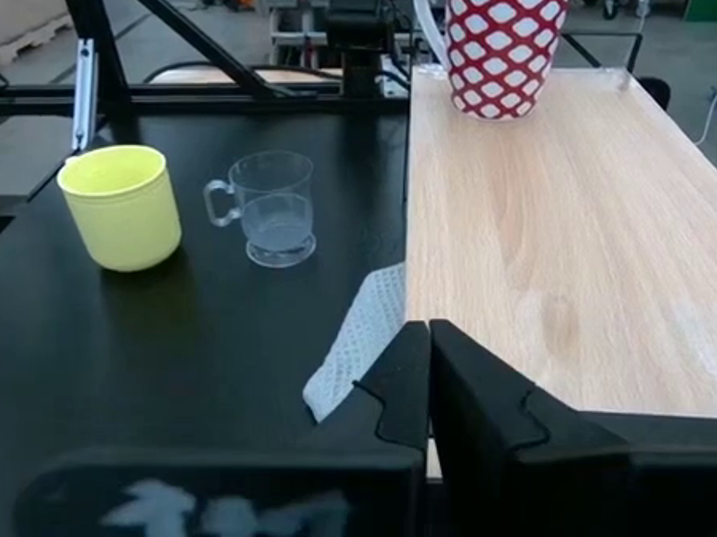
- camera depth of the shelf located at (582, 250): 0.263 meters
- object length the yellow mug: 0.118 meters
- grip width for the yellow mug: 0.083 meters
